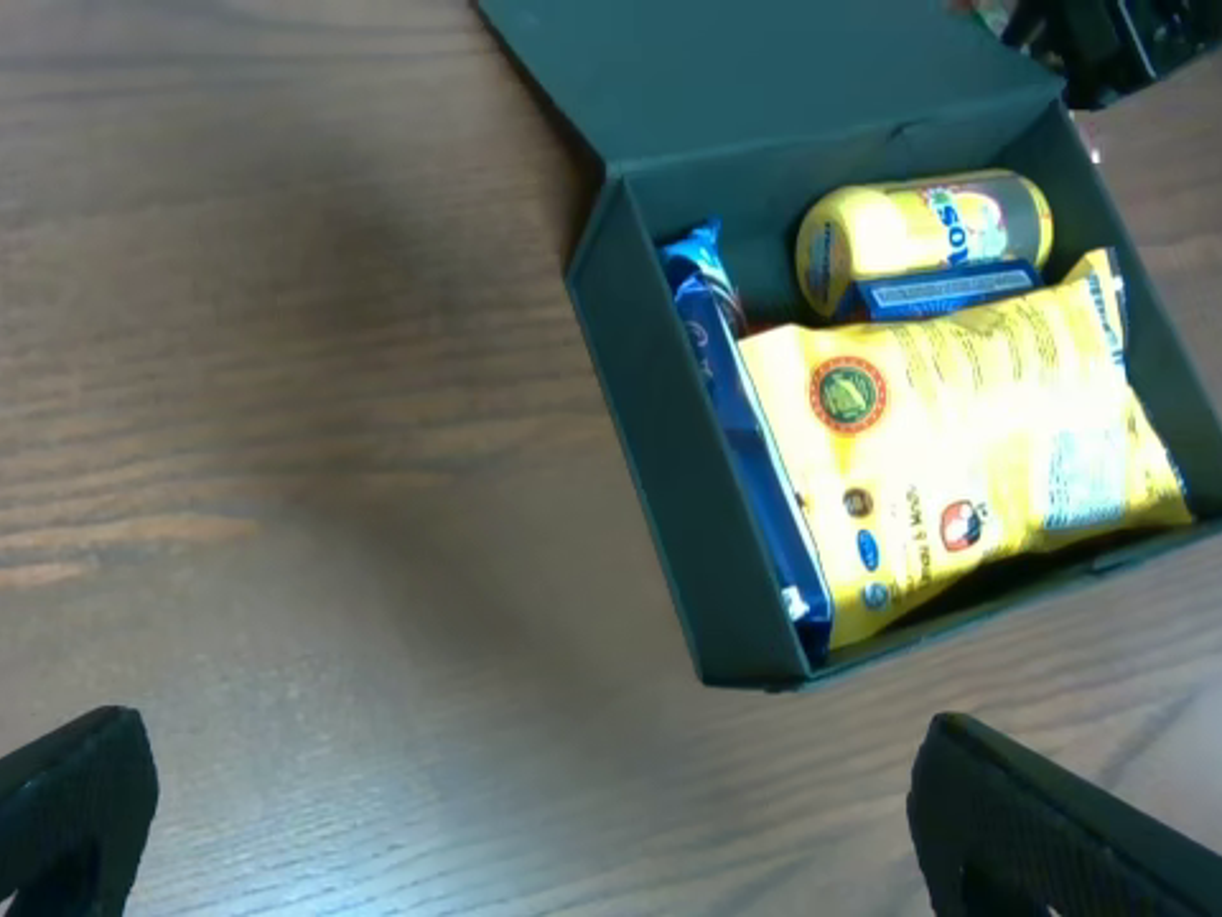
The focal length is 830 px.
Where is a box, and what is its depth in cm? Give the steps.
Position in the image: (742, 103)
Endpoints: (594, 360), (1103, 188)
Span in pixels = sqrt((1103 - 594)^2 + (360 - 188)^2) = 537 px
Actual span: about 21.0 cm
Distance from the camera = focal length * actual span / span in pixels = 830 * 21.0 / 537 = 32.5 cm
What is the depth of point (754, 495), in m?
0.283
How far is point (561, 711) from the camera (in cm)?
31.6
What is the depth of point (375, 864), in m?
0.292
